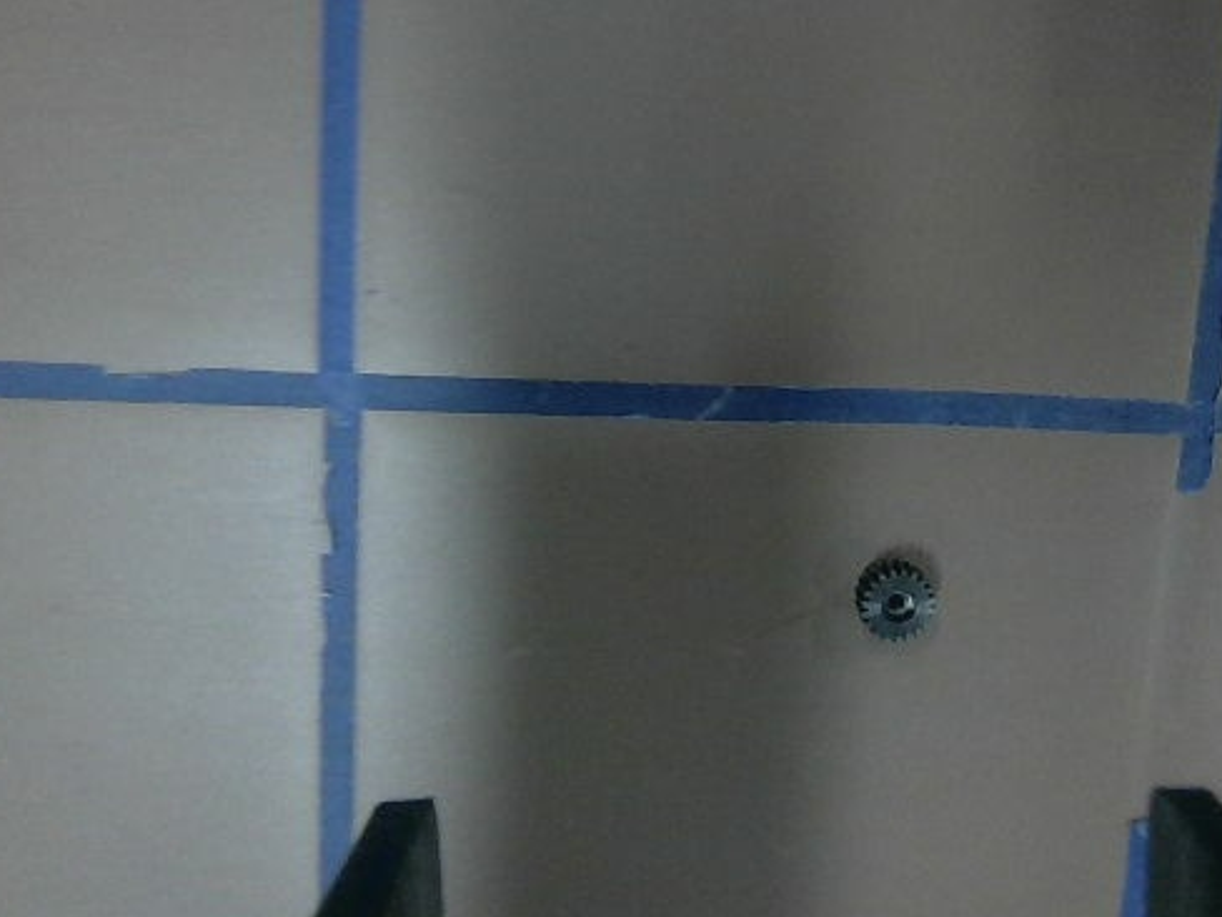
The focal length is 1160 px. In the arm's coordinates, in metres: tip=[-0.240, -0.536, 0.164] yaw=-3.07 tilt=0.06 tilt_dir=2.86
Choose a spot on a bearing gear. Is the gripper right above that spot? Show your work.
Bearing gear: at (897, 600)
Spot straight below the gripper: (709, 524)
Offset right in the image ≈ 0.054 m
Offset up in the image ≈ -0.023 m
Image right, in the arm's axes = (cos(yaw), sin(yaw)) = (cos(-3.07), sin(-3.07)) = (-0.997, -0.072)
Image up, in the arm's axes = (-sin(yaw), cos(yaw)) = (0.072, -0.997)
Move = offset right × image right + offset up × image up = 0.054 × (-0.997, -0.072) + (-0.023) × (0.072, -0.997) = (-0.055, 0.019) m
Target = tip + move = (-0.240, -0.536) + (-0.055, 0.019) = (-0.295, -0.517) m
Distance to move = √((-0.055)² + 0.019²) = 0.058 m
Lined up (within 0.02 m)? 0.058 ≥ 0.02, so no
